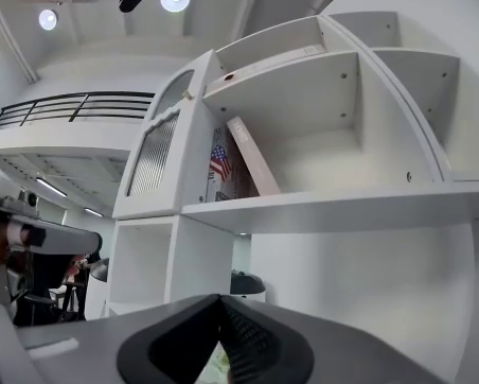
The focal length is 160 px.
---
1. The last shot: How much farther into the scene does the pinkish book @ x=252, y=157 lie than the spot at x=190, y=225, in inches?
1.8
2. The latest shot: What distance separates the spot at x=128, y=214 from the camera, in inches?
13.8
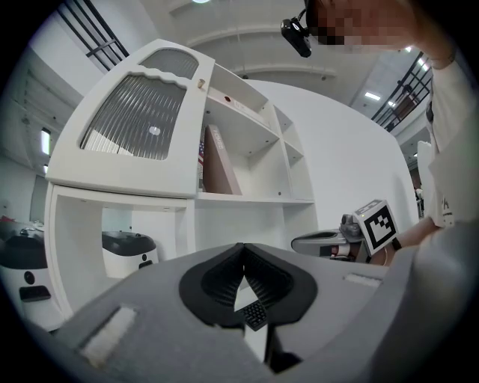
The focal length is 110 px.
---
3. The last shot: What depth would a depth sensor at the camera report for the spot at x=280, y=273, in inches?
2.4
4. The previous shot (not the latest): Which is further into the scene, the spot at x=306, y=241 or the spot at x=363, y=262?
spot at x=306, y=241
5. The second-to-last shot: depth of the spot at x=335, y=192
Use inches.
7.5
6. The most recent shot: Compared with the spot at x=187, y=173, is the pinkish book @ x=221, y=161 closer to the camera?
No
